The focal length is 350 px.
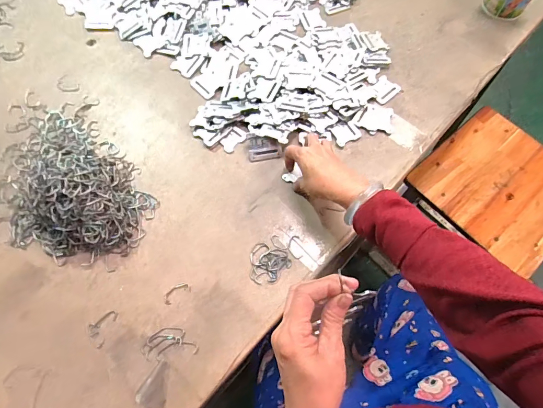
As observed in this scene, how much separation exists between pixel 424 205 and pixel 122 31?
2.220 feet

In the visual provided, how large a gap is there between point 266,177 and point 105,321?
0.937 feet

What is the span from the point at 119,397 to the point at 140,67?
51.6 cm

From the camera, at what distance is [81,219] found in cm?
47.6

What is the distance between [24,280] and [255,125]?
1.241 ft

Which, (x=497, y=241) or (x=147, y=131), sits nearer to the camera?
(x=147, y=131)

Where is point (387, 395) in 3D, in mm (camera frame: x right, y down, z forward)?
(170, 277, 496)

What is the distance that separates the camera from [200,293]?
0.473 m

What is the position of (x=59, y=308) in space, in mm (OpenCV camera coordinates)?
(-266, 132, 469)

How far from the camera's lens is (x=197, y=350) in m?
0.445

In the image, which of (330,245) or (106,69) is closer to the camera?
(330,245)

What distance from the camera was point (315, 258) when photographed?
0.483 metres

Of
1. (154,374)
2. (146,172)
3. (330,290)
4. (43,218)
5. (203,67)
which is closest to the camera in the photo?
(330,290)

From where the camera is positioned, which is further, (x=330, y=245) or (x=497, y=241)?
(x=497, y=241)

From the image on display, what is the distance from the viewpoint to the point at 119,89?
0.621 m

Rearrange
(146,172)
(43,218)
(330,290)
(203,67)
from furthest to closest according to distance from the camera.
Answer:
(203,67)
(146,172)
(43,218)
(330,290)

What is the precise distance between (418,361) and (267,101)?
19.06 inches

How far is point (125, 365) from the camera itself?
17.42 inches

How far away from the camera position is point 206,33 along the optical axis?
2.111ft

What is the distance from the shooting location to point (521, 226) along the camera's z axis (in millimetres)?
651

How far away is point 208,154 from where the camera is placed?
55.9 centimetres

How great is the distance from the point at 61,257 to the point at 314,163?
363mm

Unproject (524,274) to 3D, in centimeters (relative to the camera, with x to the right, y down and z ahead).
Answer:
(48.0, 13.3, 62.1)
